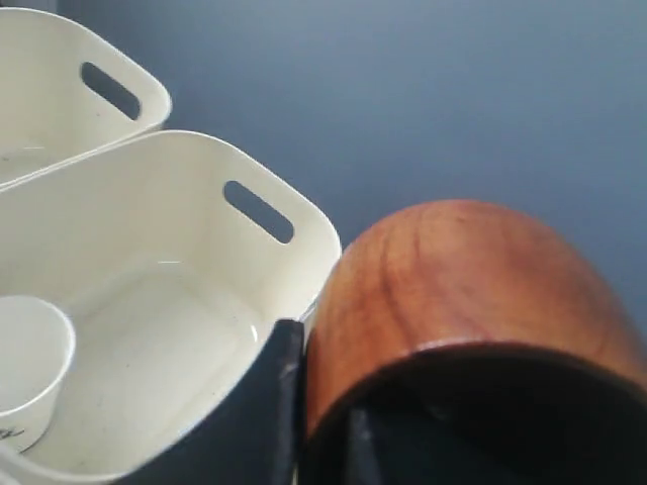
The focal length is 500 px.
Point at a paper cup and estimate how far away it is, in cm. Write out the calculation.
Location: (30, 369)
Edges: (37, 298), (37, 440)
Size in the image = 440 - 298 = 142 px
Real size ≈ 9.4 cm
Distance from the camera = focal length × real size / size in the image = 500 × 9.4 / 142 = 33.1 cm
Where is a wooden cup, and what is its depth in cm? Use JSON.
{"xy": [455, 293], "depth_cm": 8.2}
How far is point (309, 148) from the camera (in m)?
0.790
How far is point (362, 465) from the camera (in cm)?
6.3
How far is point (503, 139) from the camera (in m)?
0.632
